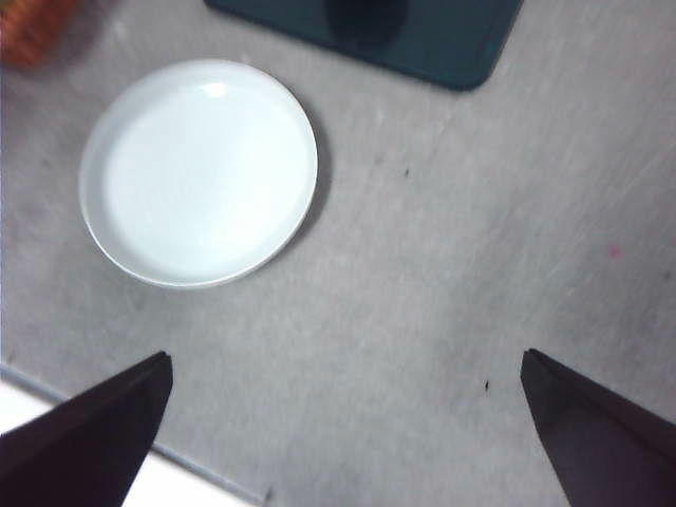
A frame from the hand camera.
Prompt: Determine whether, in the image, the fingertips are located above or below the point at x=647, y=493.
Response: above

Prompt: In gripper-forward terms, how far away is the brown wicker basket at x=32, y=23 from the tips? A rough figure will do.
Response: 33 cm

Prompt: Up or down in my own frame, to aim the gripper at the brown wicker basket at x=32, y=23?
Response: up

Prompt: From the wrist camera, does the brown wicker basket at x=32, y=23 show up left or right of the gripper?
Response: left

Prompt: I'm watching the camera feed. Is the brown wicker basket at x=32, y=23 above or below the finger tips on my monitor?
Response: above

